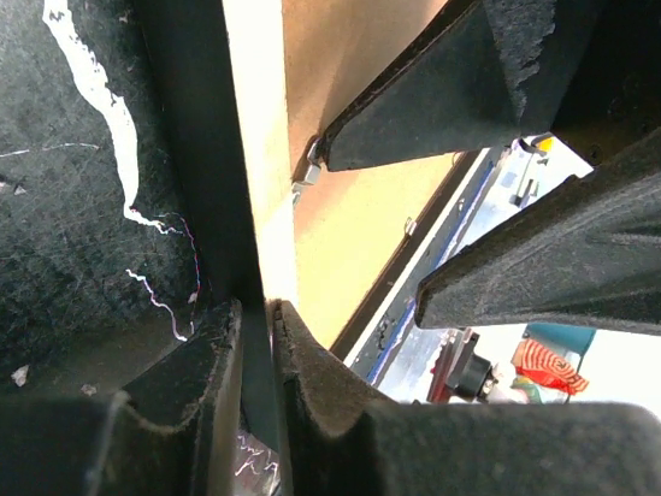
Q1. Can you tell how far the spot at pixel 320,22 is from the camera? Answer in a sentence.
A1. From the lens, the spot at pixel 320,22 is about 129mm away.

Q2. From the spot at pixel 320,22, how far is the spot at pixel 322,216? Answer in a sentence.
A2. The distance from the spot at pixel 320,22 to the spot at pixel 322,216 is 67mm.

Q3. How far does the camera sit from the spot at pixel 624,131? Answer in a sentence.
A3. The z-distance from the camera to the spot at pixel 624,131 is 156mm.

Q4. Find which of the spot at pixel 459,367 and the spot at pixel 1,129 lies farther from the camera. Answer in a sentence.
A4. Of the spot at pixel 459,367 and the spot at pixel 1,129, the one sitting further away is the spot at pixel 459,367.

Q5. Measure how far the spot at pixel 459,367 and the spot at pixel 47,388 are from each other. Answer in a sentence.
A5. A straight line from the spot at pixel 459,367 to the spot at pixel 47,388 would be 1179mm long.

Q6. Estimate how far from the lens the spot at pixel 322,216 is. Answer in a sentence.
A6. Looking through the camera, the spot at pixel 322,216 is about 178mm away.

